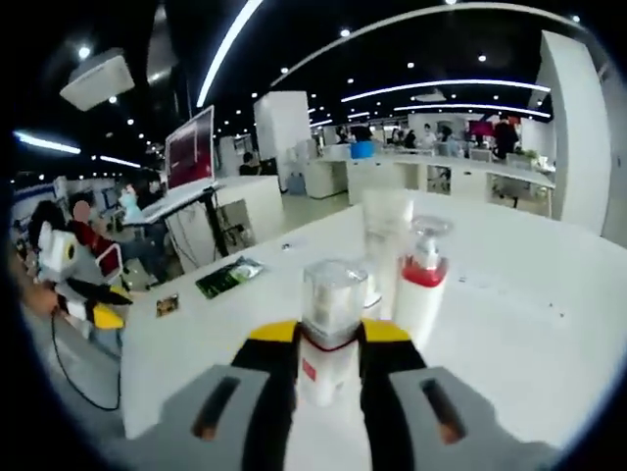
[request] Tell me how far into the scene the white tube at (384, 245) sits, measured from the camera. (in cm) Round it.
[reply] 19 cm.
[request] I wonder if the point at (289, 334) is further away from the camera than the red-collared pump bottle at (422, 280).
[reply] Nope.
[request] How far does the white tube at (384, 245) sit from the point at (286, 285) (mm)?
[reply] 241 mm.
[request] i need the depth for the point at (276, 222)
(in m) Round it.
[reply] 2.16 m.
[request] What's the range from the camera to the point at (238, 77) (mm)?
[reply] 2975 mm.
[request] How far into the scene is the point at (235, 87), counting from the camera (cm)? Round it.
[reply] 342 cm.
